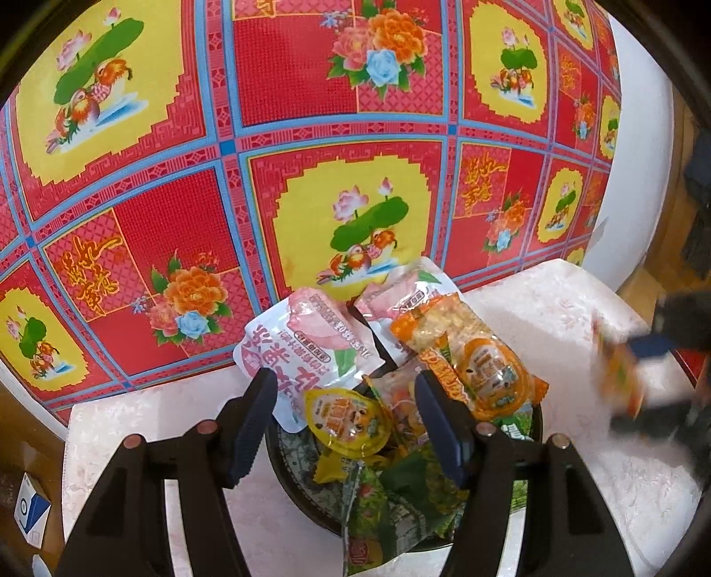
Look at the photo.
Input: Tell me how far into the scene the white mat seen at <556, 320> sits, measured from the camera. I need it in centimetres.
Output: 21.1 centimetres
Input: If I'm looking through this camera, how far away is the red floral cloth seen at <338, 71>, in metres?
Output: 0.107 metres
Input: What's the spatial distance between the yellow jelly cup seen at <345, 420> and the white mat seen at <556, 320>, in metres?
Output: 0.231 metres
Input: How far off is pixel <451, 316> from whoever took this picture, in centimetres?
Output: 15.7 centimetres
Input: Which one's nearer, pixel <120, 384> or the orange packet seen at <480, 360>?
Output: The orange packet seen at <480, 360>
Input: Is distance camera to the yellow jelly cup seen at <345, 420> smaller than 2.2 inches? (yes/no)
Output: No
